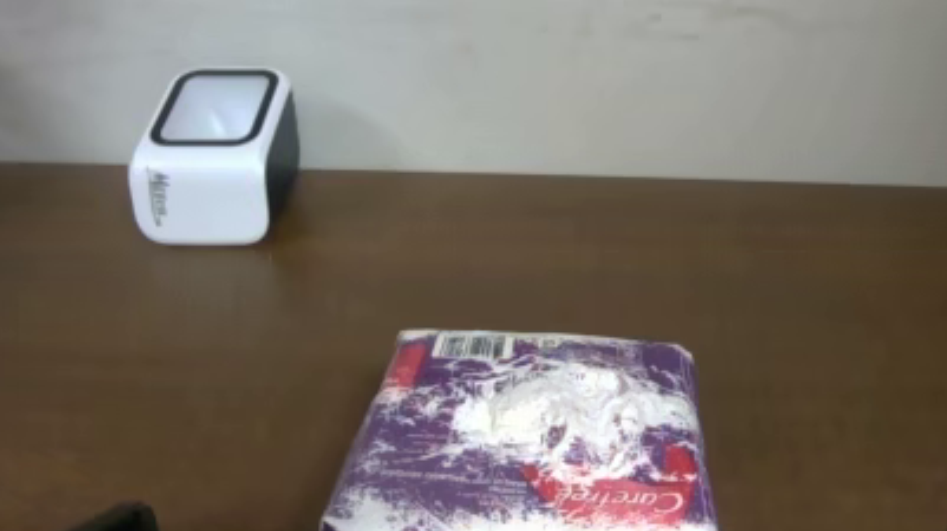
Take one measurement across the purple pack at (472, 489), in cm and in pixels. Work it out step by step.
Physical size ≈ 12.3 cm
Edges: (338, 483), (711, 502)
Size in pixels = √((711 - 338)² + (502 - 483)²) = 373 px
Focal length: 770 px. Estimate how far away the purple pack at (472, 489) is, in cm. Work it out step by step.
Distance = focal length · physical size / size in pixels = 770 · 12.3 / 373 = 25.4 cm
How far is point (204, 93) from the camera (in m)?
0.542
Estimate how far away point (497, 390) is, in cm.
29.0
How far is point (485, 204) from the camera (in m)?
0.585
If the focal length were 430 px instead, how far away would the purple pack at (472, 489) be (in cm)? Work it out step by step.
Distance = focal length · physical size / size in pixels = 430 · 12.3 / 373 = 14.2 cm
